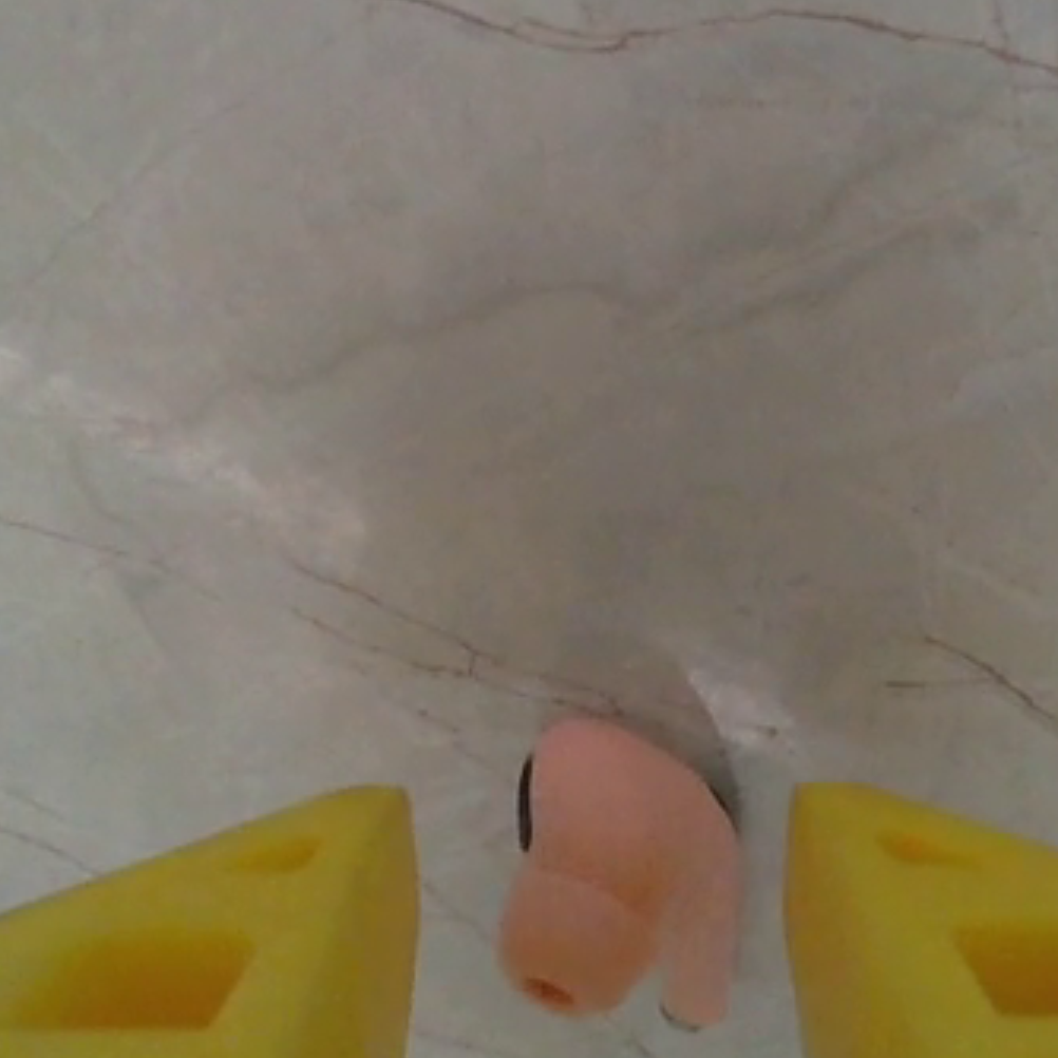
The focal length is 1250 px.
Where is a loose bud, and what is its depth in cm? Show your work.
Position in the image: (619, 869)
Opposite edges: (610, 1008), (646, 738)
Size in the image = sqrt((646 - 610)**2 + (1008 - 738)**2) = 272 px
Actual size ~ 2.1 cm
Distance from the camera = focal length * actual size / size in the image = 1250 * 2.1 / 272 = 9.7 cm
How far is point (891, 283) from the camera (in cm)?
9.2
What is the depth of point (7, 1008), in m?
0.062
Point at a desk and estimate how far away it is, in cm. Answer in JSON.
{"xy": [530, 93], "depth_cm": 9.1}
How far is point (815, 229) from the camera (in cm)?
9.2
